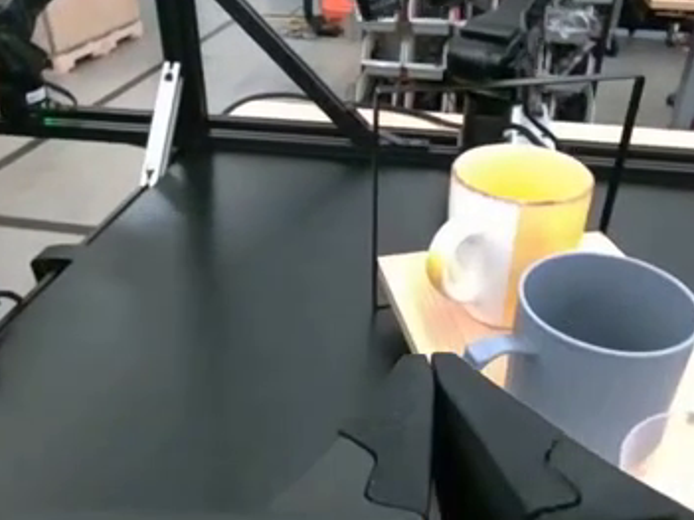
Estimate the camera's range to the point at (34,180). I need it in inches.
The depth is 102.9 inches.
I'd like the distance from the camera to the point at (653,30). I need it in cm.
Depth: 373.2 centimetres.
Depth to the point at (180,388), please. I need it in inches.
17.6 inches from the camera.
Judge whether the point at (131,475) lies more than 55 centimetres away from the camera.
no
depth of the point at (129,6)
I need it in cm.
360.0 centimetres, roughly.
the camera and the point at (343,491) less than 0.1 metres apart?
yes
